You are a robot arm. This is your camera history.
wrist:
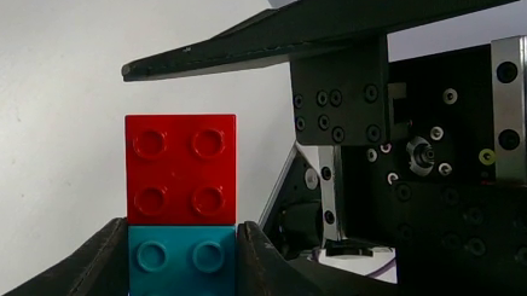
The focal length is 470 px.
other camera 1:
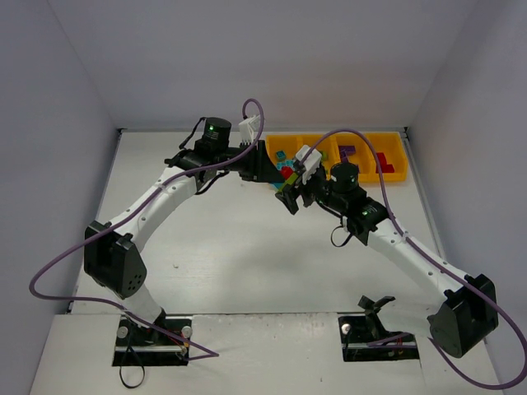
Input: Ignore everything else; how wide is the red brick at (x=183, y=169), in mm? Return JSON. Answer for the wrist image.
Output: {"answer_mm": 30}
